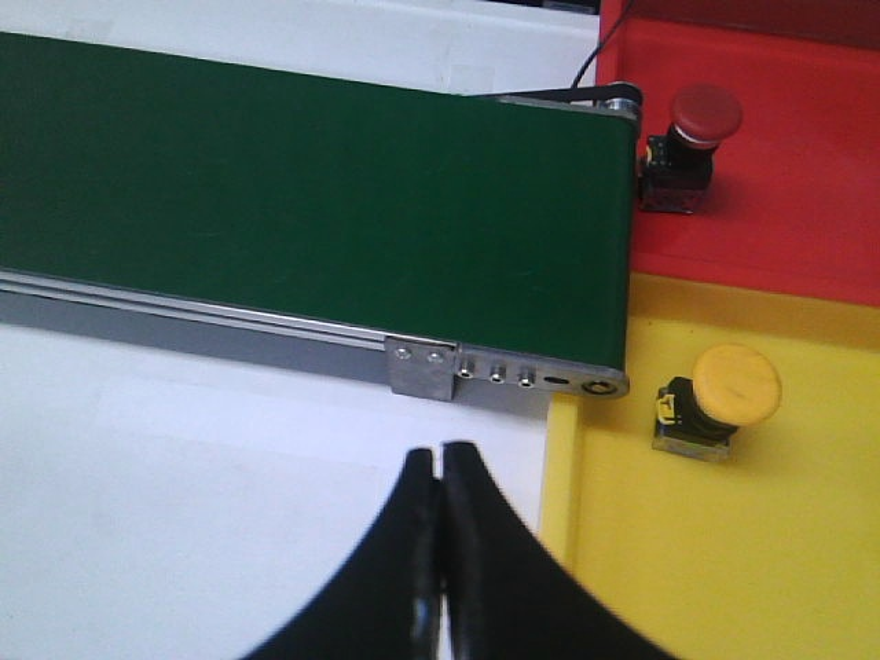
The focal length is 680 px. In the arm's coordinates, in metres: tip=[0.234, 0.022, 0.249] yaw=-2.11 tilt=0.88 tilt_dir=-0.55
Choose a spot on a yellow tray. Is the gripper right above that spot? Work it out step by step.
Yellow tray: at (740, 557)
Where the gripper would land: (446, 629)
Offset right in the picture ~ 0.143 m
Offset up in the picture ~ 0.031 m
Picture right, in the arm's axes = (cos(yaw), sin(yaw)) = (cos(-2.11), sin(-2.11)) = (-0.513, -0.858)
Picture up, in the arm's axes = (-sin(yaw), cos(yaw)) = (0.858, -0.513)
Move = offset right * picture right + offset up * picture up = 0.143 * (-0.513, -0.858) + 0.031 * (0.858, -0.513) = (-0.047, -0.139) m
Goal = tip + move = (0.234, 0.022) + (-0.047, -0.139) = (0.187, -0.117) m
Distance to move = sqrt((-0.047)**2 + (-0.139)**2) = 0.147 m
Lined up (within 0.02 m)? 0.147 >= 0.02, so no
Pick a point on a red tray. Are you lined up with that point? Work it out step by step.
Red tray: at (787, 223)
Where the gripper would land: (446, 629)
Offset right in the picture ~ 0.214 m
Offset up in the picture ~ 0.226 m
Picture right, in the arm's axes = (cos(yaw), sin(yaw)) = (cos(-2.11), sin(-2.11)) = (-0.513, -0.858)
Picture up, in the arm's axes = (-sin(yaw), cos(yaw)) = (0.858, -0.513)
Move = offset right * picture right + offset up * picture up = 0.214 * (-0.513, -0.858) + 0.226 * (0.858, -0.513) = (0.084, -0.300) m
Goal = tip + move = (0.234, 0.022) + (0.084, -0.300) = (0.318, -0.278) m
Distance to move = sqrt(0.084**2 + (-0.300)**2) = 0.312 m
Lined up (within 0.02 m)? 0.312 >= 0.02, so no
